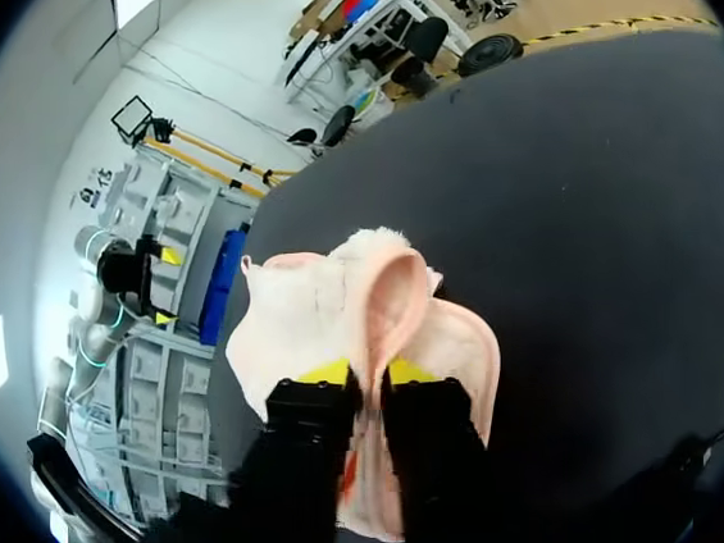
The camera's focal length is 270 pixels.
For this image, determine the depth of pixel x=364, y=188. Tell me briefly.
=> About 27.6 cm from the camera.
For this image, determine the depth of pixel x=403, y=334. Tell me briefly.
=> About 11.7 cm from the camera.
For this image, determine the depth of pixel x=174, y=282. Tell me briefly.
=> About 150.2 cm from the camera.
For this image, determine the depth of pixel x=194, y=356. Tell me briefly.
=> About 167.5 cm from the camera.
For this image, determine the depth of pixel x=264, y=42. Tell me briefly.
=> About 197.6 cm from the camera.
